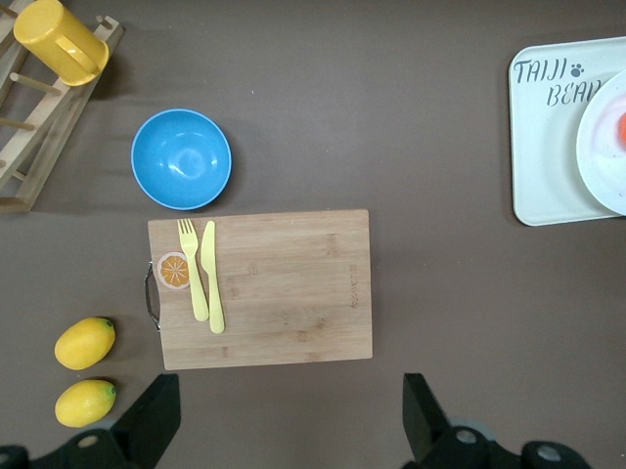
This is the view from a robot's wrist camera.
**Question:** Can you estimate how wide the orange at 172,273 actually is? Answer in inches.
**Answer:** 1.8 inches.

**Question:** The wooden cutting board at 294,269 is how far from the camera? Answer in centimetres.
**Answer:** 57.6 centimetres.

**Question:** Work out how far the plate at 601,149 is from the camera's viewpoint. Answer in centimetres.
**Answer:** 58.1 centimetres.

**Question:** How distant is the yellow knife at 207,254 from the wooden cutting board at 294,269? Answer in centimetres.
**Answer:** 13.2 centimetres.

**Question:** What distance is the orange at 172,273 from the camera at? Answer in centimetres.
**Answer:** 56.8 centimetres.

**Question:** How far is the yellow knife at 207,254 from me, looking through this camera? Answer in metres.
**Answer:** 0.566 metres.

